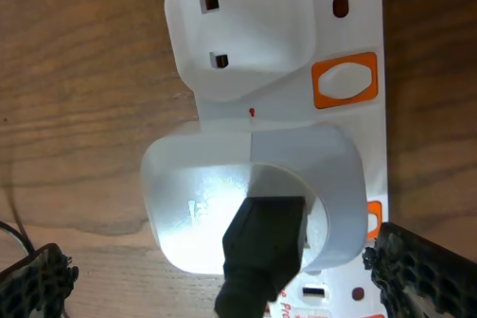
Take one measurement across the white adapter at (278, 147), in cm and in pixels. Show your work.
True span: about 8.0 cm
Edge pixels: (149, 147), (385, 147)
Span in the image = 385 - 149 = 236 px
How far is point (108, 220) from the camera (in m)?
0.183
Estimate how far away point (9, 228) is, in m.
0.207
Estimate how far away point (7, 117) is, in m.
0.181
